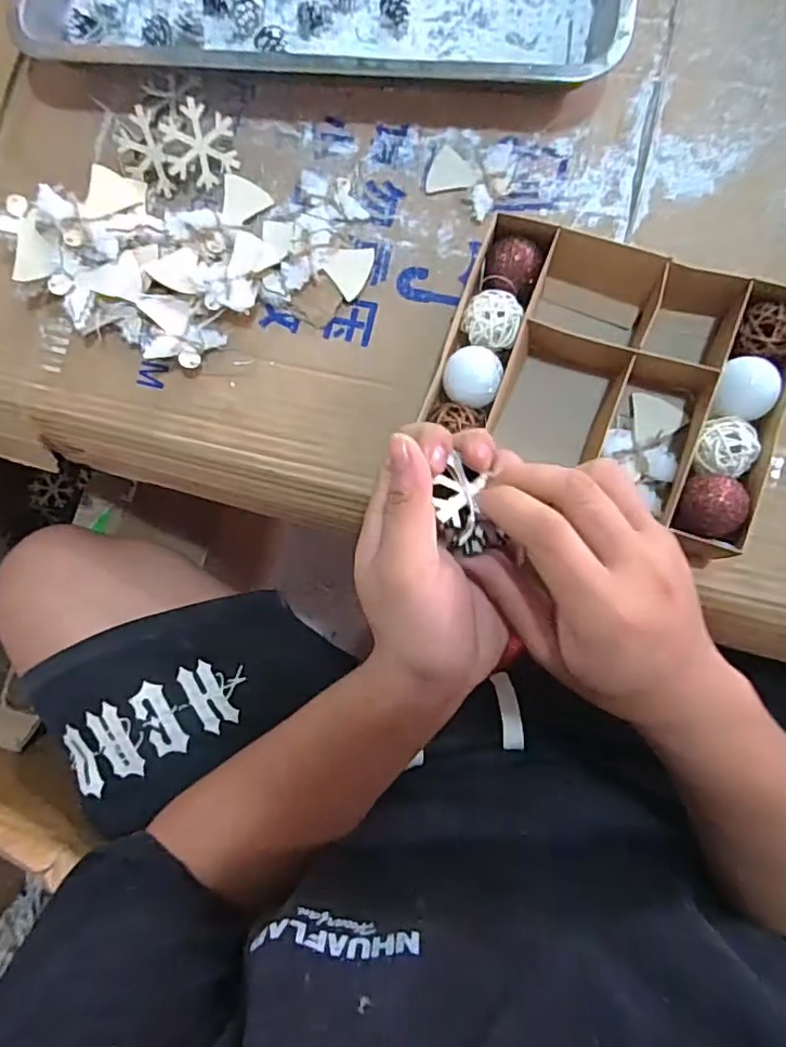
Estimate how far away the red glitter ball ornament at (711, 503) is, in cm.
36.7
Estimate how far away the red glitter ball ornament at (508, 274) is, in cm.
41.0
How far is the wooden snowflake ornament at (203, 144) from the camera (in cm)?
44.8
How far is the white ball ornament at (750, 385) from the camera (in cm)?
38.3
